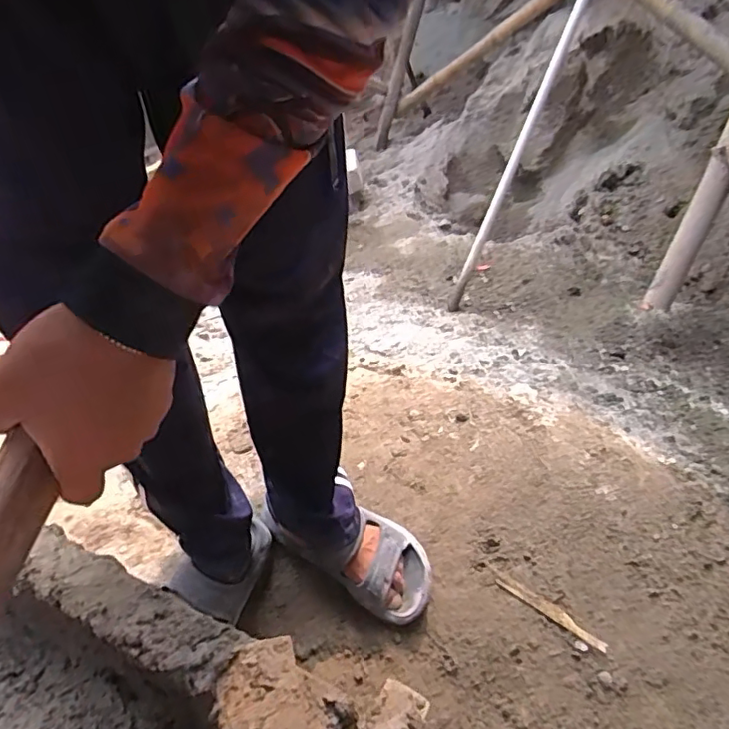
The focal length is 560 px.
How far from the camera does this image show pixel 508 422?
990 millimetres

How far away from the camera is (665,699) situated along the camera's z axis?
765mm

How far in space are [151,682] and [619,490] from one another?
0.714 m

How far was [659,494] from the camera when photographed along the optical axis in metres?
0.890

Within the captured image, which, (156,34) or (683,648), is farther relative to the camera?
(683,648)

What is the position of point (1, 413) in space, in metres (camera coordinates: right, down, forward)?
(-0.184, 0.025, 0.284)

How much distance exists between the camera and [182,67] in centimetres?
41.2

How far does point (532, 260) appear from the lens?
1836 millimetres

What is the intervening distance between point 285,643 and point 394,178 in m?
2.324

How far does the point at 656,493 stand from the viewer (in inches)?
35.09

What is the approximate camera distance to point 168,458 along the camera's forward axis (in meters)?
0.682

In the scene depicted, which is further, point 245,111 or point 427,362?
point 427,362

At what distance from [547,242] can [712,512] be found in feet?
4.462

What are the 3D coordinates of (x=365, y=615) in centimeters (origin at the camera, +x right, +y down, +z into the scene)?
(0.2, 36.1, 80.6)

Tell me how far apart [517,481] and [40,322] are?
787 millimetres

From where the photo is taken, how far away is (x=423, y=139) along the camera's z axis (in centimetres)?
264.1

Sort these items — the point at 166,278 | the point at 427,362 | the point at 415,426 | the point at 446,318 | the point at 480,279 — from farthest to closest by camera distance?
the point at 480,279, the point at 446,318, the point at 427,362, the point at 415,426, the point at 166,278

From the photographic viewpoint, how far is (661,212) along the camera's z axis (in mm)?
2029

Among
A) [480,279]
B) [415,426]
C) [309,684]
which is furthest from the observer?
[480,279]

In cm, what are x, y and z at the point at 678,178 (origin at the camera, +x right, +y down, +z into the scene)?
(113.9, -67.6, 203.6)

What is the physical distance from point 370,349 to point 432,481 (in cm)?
39.1

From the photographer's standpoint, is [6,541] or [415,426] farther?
[415,426]

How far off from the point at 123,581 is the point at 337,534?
29.2 centimetres
